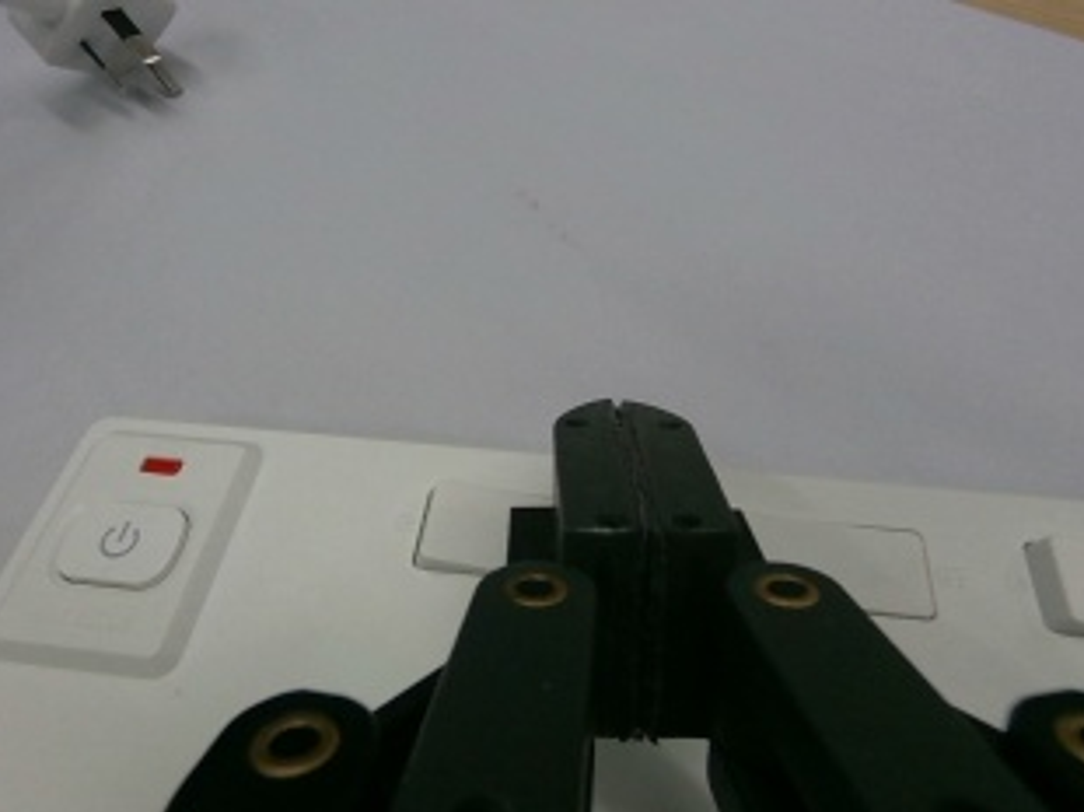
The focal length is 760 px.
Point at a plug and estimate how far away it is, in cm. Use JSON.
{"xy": [75, 43], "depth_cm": 21.6}
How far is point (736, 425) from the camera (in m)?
0.153
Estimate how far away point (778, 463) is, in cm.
14.7
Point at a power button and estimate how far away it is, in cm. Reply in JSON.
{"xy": [124, 540], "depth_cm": 11.2}
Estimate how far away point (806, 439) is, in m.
0.151
